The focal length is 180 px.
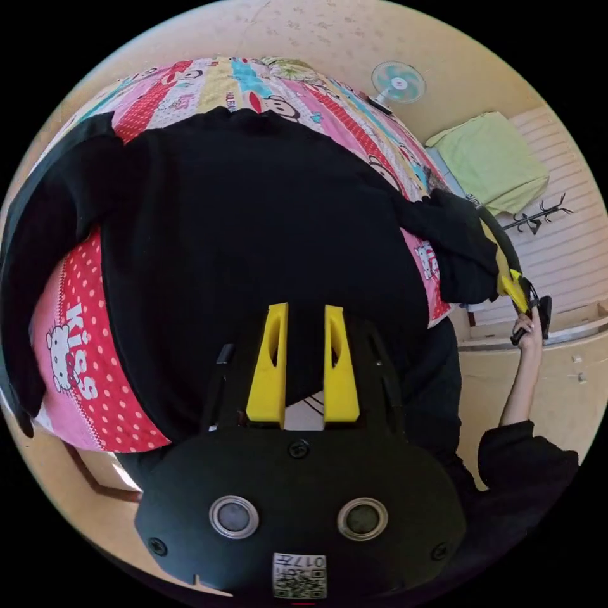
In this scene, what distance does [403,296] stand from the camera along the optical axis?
0.400 m

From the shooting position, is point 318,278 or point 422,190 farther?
point 422,190

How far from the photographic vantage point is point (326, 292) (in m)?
0.306

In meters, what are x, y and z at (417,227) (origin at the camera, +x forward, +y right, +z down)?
(0.460, 0.346, -0.255)

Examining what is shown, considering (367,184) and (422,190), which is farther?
(422,190)

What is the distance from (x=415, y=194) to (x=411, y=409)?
0.830 metres

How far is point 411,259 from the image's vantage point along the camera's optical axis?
425 millimetres

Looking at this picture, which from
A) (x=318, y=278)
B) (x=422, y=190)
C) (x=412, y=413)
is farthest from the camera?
(x=422, y=190)

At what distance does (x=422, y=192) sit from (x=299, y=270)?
81.4 centimetres

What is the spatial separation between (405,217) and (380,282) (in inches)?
10.83

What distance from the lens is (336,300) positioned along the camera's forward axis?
0.312 meters

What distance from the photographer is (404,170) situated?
2.023ft

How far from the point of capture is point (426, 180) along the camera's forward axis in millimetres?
710

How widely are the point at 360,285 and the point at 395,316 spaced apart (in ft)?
0.411

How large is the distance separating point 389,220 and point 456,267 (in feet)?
1.027

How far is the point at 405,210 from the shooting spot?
450 mm

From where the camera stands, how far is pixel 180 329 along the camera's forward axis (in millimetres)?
207

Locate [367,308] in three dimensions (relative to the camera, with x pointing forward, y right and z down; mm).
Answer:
(342, 119, -2)

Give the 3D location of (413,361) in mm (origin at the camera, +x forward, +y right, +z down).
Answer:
(549, 376, 184)

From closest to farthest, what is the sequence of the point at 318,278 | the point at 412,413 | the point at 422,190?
the point at 318,278
the point at 412,413
the point at 422,190

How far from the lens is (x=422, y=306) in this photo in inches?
17.36

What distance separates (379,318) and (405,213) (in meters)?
0.358
